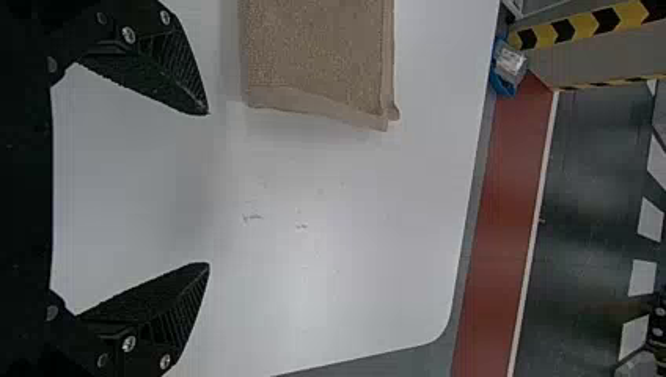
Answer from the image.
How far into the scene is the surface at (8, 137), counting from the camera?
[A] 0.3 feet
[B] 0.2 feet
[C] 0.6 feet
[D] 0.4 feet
[A]
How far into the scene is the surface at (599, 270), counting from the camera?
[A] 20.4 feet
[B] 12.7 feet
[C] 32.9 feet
[B]
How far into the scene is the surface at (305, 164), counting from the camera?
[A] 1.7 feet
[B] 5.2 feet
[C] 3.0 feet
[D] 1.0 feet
[D]
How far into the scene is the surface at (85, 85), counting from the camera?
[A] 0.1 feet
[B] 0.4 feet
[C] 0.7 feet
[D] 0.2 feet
[C]
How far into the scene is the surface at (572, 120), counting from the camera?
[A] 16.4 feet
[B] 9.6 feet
[B]
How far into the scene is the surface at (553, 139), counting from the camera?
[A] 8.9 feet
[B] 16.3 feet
[A]
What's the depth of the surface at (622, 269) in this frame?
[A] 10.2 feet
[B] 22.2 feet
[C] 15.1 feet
[C]
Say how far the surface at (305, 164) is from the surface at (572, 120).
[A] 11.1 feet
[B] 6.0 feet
[A]
